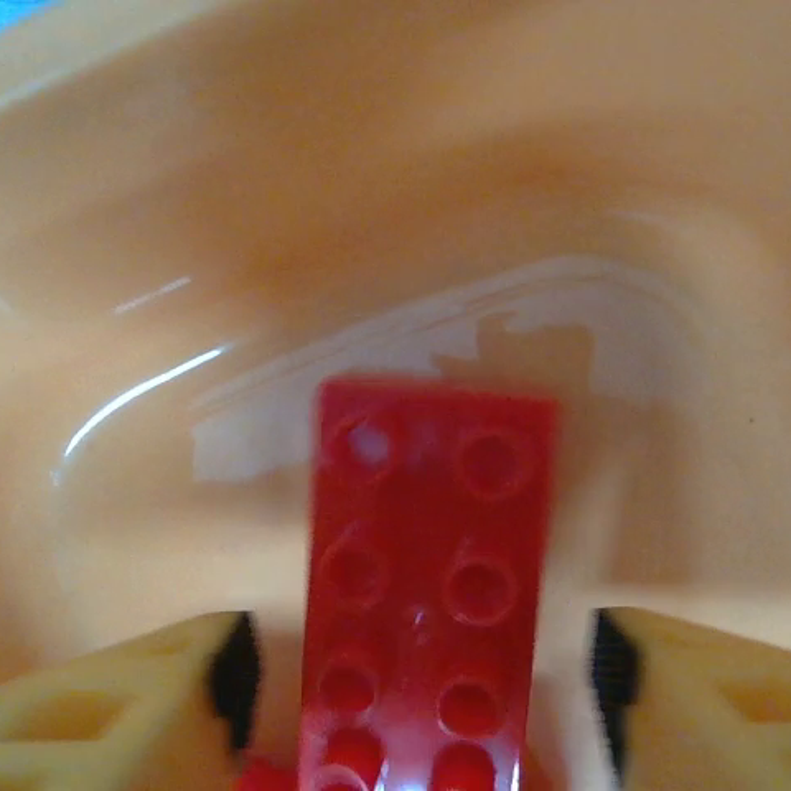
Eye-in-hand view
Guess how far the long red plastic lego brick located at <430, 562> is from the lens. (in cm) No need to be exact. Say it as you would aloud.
nine centimetres
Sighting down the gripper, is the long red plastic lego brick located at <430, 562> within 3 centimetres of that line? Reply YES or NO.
YES
